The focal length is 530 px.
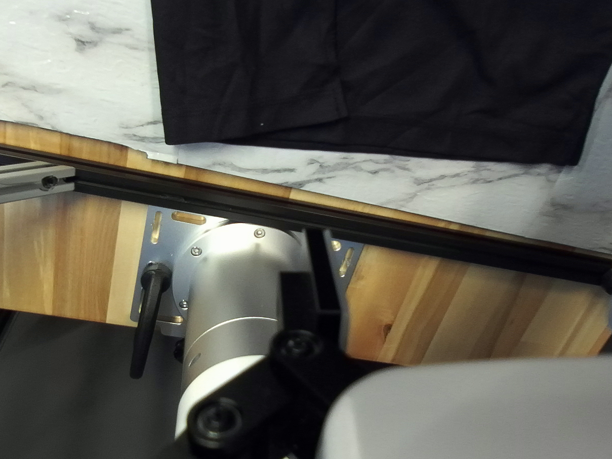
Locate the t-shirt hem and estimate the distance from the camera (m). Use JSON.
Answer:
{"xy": [389, 124], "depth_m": 0.415}

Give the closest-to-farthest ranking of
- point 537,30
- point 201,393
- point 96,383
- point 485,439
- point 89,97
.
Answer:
point 485,439, point 201,393, point 89,97, point 537,30, point 96,383

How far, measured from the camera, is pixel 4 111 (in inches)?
14.56

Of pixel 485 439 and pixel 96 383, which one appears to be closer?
pixel 485 439

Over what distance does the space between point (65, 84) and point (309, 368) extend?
1.127 ft

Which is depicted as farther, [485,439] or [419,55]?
[419,55]

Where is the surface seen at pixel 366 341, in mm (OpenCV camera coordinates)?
(59, 111, 534)

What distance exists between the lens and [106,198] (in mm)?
419

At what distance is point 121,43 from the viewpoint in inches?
14.21

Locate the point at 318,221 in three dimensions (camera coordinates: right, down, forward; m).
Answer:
(0.010, -0.006, 0.445)

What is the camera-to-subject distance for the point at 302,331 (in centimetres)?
10.9

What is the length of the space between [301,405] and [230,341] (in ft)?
0.765

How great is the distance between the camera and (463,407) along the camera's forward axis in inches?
2.95

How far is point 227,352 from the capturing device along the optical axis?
319 millimetres

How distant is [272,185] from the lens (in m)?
0.432

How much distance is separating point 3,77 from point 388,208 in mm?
311

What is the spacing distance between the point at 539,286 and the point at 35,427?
0.673 meters

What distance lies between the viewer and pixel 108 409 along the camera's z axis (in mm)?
767
